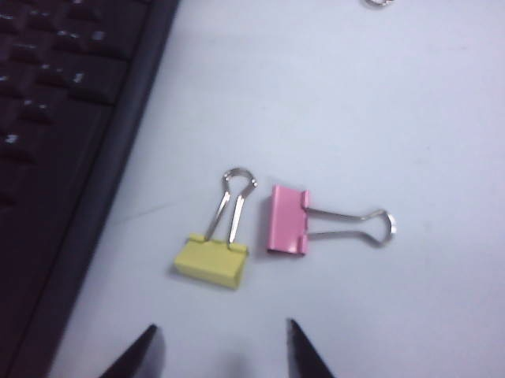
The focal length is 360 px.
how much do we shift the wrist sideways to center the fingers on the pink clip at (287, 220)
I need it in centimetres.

2.0 cm right

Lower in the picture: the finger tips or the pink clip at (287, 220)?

the finger tips

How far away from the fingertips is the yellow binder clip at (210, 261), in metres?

around 0.044 m

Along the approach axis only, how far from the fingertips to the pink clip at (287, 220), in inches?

around 2.0 in

